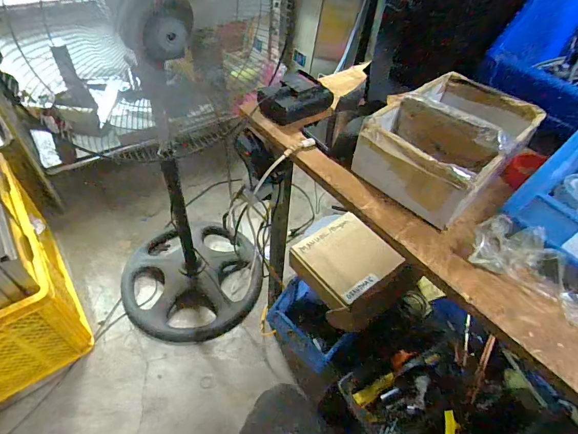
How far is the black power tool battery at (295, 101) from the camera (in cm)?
54.7
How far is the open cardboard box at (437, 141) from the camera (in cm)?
46.3
